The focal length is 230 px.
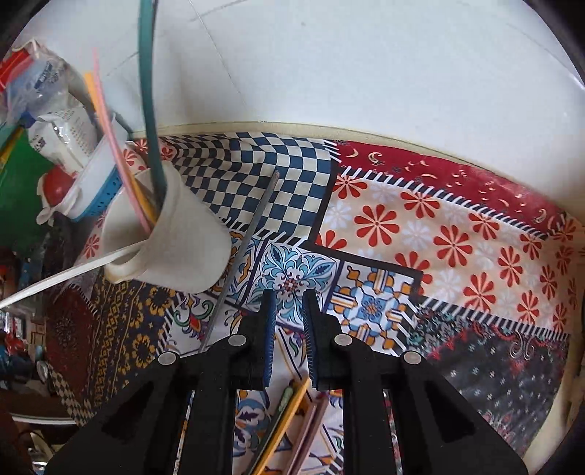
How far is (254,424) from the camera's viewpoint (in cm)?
14.7

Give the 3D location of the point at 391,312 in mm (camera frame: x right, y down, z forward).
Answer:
(82, 56, 156)

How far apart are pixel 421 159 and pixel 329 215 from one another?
0.094 metres

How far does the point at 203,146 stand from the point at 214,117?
5.6 centimetres

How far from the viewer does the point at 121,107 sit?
0.792 feet

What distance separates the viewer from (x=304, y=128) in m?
0.185

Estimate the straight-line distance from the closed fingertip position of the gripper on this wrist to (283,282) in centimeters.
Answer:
6.0

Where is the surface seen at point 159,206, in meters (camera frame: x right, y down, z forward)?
(-0.089, -0.024, 0.140)

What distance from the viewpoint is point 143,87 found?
92mm

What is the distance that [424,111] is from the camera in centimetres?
12.1

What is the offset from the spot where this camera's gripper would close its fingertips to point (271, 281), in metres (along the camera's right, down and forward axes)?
(-0.014, -0.002, 0.063)

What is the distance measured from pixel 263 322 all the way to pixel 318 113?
17.0 cm

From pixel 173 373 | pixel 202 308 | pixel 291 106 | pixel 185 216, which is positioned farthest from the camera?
pixel 202 308

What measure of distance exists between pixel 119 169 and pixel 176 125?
15.8cm

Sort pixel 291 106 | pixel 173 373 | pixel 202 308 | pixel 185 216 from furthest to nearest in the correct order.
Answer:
1. pixel 202 308
2. pixel 291 106
3. pixel 185 216
4. pixel 173 373

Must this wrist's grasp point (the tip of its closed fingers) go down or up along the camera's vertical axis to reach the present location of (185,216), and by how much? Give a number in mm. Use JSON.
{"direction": "up", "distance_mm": 53}

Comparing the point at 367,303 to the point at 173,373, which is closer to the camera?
the point at 173,373

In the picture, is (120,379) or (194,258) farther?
(120,379)

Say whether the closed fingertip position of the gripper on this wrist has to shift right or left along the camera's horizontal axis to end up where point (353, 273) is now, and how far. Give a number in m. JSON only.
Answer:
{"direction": "right", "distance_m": 0.053}

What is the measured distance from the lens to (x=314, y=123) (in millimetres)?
186

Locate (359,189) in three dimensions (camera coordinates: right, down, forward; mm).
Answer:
(69, -49, 200)

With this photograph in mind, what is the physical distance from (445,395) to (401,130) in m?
0.177

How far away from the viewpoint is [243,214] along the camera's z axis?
22.0 cm

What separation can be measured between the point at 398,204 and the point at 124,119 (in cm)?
43.1

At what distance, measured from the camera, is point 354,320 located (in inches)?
6.39

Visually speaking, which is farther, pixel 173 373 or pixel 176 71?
pixel 176 71

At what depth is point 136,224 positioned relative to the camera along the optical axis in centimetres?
17.2
